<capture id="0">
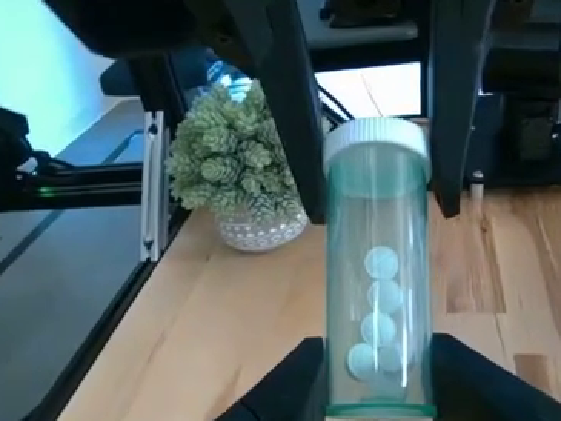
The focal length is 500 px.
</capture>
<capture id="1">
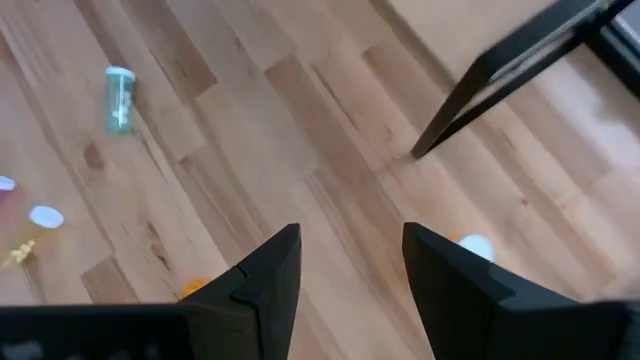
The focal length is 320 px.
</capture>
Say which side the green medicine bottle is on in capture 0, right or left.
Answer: right
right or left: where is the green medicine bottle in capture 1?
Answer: left
